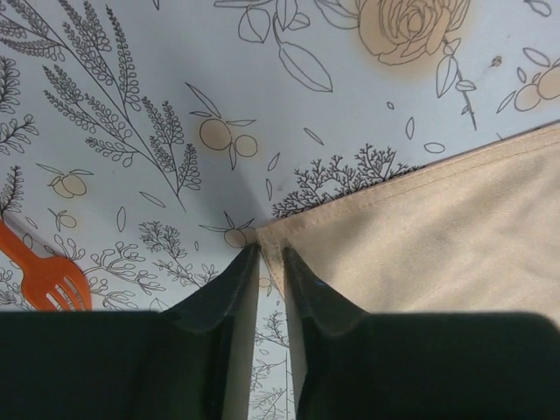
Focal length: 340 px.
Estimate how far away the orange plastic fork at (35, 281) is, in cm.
13.7
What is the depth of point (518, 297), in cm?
16.7
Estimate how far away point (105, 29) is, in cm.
9.7
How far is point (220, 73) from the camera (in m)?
0.104
